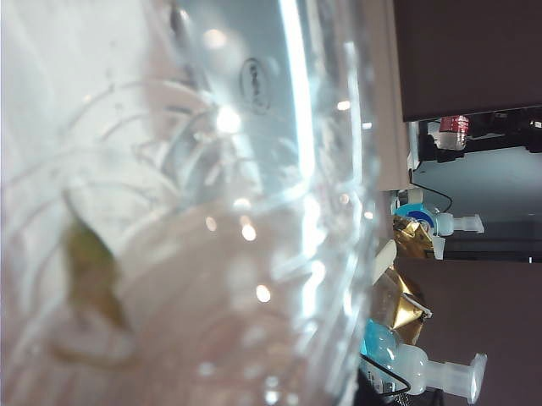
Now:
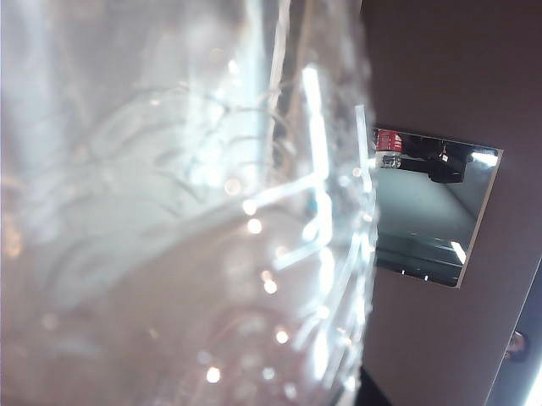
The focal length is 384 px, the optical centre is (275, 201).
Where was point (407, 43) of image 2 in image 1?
[454, 23]
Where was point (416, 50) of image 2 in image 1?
[465, 26]
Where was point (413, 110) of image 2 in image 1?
[481, 86]
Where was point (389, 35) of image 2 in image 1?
[432, 22]
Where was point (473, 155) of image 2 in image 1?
out of view
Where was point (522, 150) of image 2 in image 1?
out of view
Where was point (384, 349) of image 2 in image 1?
[525, 348]
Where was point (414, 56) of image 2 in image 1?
[465, 33]
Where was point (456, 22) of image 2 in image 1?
out of view
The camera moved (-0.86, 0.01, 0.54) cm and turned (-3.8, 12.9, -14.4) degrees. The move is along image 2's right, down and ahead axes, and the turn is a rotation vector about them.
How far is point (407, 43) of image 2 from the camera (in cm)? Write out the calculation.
Same point in image 1: (454, 23)
Lens distortion: small
Corrected for the turn = (454, 23) rotated by (3.8, -12.9, 14.4) degrees = (400, 46)
Parallax in x = 400 - 407 = -7 px, too small to triangulate
Depth by eye ~ 50.5 cm
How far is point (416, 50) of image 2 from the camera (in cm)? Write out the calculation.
Same point in image 1: (465, 26)
Lens distortion: small
Corrected for the turn = (465, 26) rotated by (3.8, -12.9, 14.4) degrees = (408, 52)
Parallax in x = 408 - 416 = -8 px, too small to triangulate
Depth by eye ~ 50.2 cm
